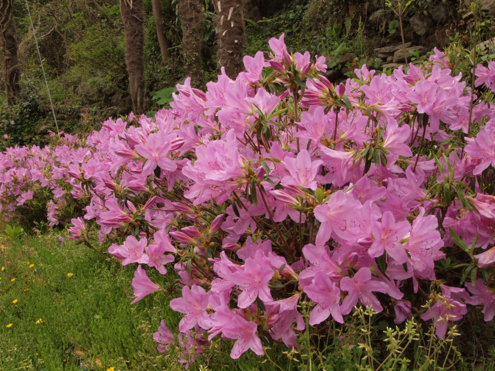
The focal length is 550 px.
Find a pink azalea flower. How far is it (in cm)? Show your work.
Position in the image: (253, 280)
Edges: (245, 307), (262, 252)
Span in pixels = √((262 - 245)² + (307 - 252)²) = 58 px
Actual span ≈ 6.3 cm
Depth = focal length × actual span / span in pixels = 550 × 6.3 / 58 = 59.7 cm
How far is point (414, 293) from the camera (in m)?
0.693
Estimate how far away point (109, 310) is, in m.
0.845
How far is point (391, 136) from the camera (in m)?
0.626
